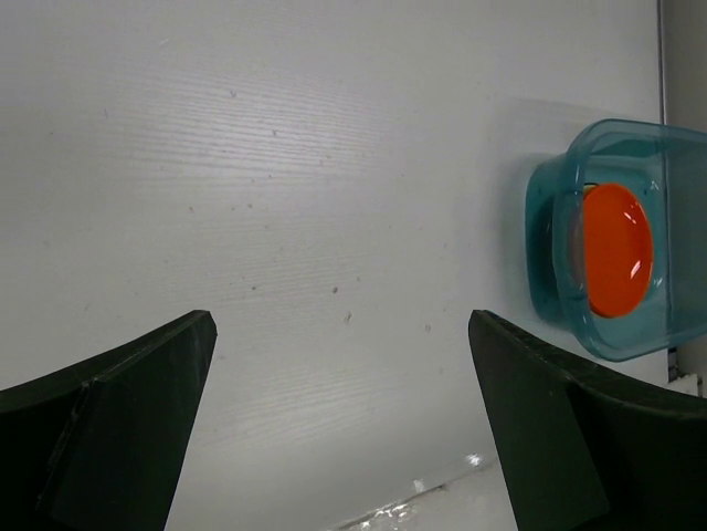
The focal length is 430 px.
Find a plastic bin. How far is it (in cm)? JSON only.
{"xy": [654, 160], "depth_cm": 59.1}
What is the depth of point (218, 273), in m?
0.32
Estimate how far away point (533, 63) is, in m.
0.49
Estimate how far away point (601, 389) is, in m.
0.08
